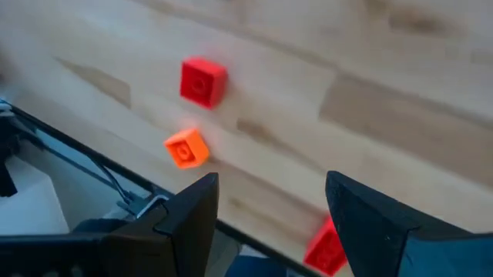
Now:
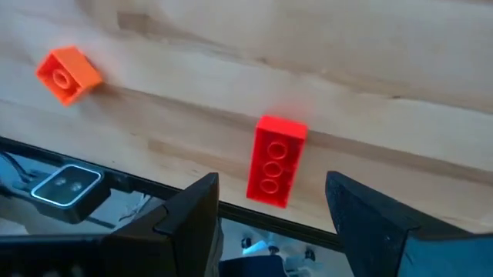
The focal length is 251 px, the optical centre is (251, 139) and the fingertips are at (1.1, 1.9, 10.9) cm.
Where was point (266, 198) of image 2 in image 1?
[320, 268]
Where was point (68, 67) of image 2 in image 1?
[190, 144]
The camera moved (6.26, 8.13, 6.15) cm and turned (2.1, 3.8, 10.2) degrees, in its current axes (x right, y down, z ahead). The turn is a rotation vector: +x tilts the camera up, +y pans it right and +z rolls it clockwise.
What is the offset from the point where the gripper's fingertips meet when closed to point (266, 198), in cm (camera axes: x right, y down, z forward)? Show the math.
Match in image 1: (320, 268)
Lens distortion: small
Corrected for the turn = (320, 268) rotated by (-2.1, -3.8, -10.2) degrees = (326, 264)
Parallax in y = 264 - 198 = 66 px
Pixels from centre = 264 - 139 = 125 px
Depth = (focal length * move down - pixels from centre * move ahead) / parallax = (251 * 8.13 - 125 * 6.15) / 66 = (2040.63 - 768.75) / 66 = 1271.88 / 66 = 19.3 cm
Right of the camera = (x - centre x) * depth / focal length = (266 - 251) * 19.3 / 251 = 1.2 cm
Down from the camera = (y - centre y) * depth / focal length = (198 - 139) * 19.3 / 251 = 4.5 cm
From the fingertips = (right, down, depth) - fingertips = (1.2, 4.5, 19.3) - (1.1, 1.9, 10.9) = (0.1, 2.6, 8.4) cm
Between the fingers? no
